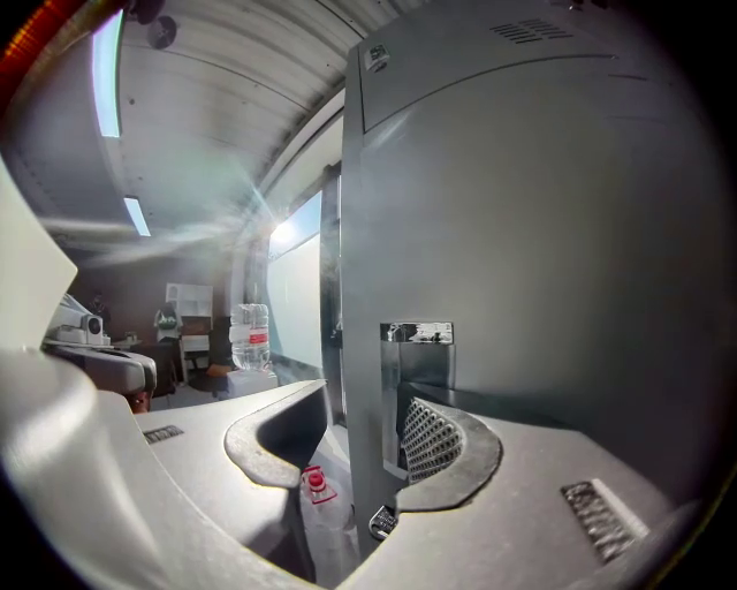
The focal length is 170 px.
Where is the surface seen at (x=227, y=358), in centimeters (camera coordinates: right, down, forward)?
(-171.0, 77.7, 178.5)

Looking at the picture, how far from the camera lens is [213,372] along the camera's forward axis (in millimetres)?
1653

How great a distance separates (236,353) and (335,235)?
3.601 feet

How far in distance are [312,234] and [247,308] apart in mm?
917

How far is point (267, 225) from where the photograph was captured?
91.39 inches

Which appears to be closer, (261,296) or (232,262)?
(261,296)

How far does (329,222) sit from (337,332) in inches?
33.73

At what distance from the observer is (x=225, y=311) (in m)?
3.13

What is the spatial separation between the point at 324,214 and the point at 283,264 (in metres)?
0.98

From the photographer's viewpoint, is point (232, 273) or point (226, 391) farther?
point (232, 273)

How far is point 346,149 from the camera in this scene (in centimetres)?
14.7

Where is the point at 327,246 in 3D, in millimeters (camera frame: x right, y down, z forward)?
(-284, -394, 1306)

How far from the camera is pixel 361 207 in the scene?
12.8 cm

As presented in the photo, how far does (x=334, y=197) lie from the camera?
135.3 cm

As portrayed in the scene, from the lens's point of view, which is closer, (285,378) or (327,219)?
(327,219)

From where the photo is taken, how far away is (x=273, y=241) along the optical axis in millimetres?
2310

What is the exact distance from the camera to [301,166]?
1.35 metres
